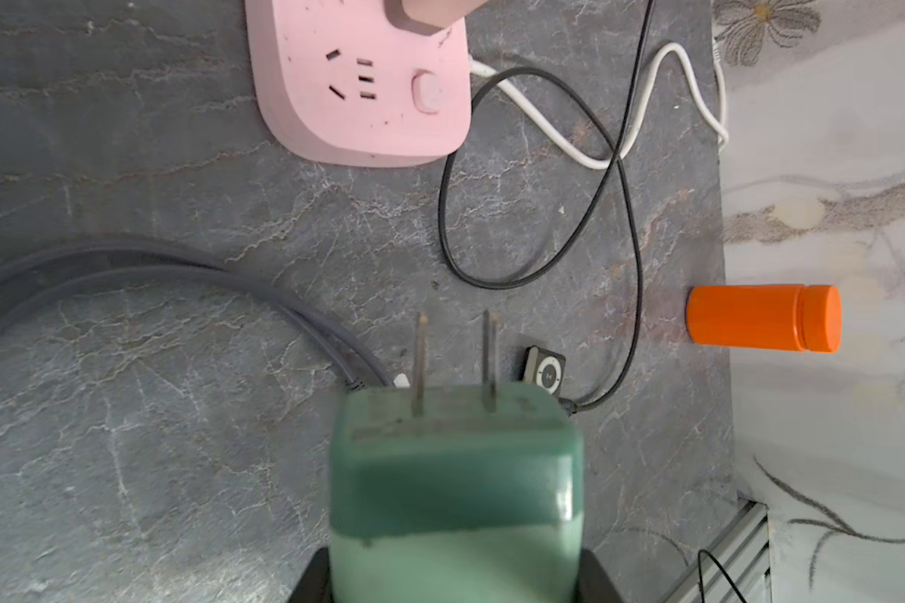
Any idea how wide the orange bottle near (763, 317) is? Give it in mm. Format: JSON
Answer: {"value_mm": 52}
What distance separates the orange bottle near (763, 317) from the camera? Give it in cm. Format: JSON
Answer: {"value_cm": 43.8}
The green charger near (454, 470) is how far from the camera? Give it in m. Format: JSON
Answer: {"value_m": 0.072}
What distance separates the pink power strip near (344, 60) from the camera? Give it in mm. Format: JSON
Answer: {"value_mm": 202}
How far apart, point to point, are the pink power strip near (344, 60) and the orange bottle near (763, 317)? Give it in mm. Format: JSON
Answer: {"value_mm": 405}
